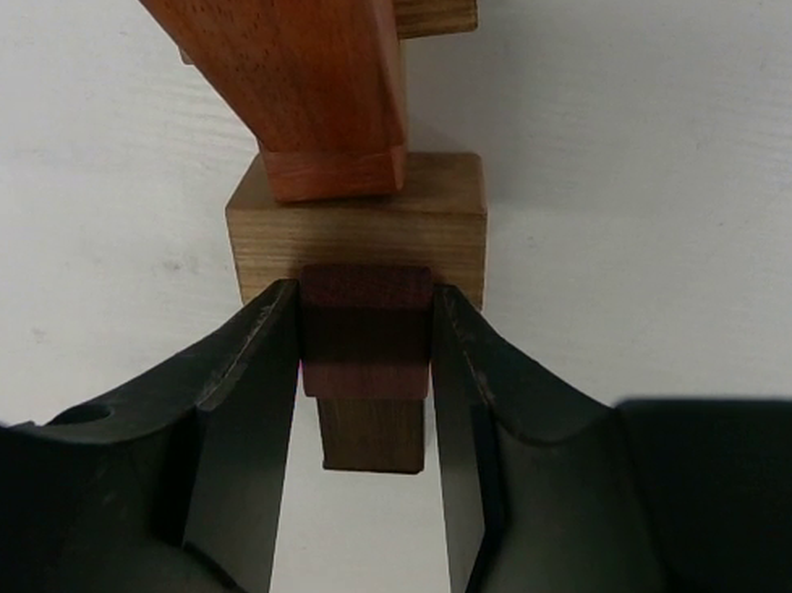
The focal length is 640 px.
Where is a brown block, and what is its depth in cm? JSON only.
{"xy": [431, 226], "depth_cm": 14.1}
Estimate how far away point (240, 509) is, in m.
0.09
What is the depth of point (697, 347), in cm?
19.0
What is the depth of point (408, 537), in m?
0.25
